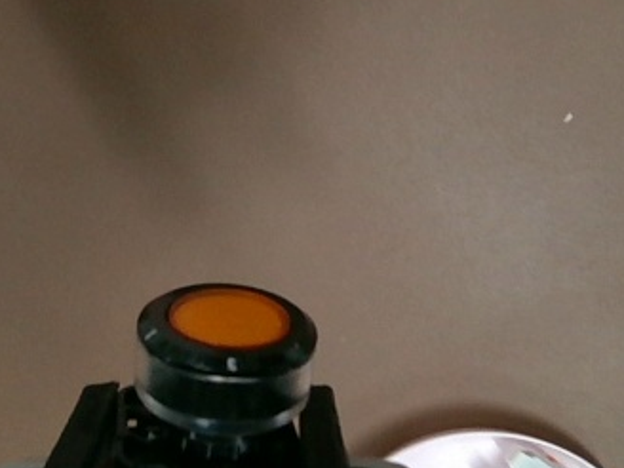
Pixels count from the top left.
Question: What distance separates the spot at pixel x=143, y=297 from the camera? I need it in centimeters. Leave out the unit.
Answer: 41.8

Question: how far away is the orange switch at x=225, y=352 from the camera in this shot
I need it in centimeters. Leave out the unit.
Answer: 13.4

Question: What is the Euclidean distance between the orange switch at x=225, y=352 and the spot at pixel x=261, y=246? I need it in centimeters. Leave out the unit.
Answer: 27.6

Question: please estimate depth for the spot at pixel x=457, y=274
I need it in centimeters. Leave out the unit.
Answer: 41.2

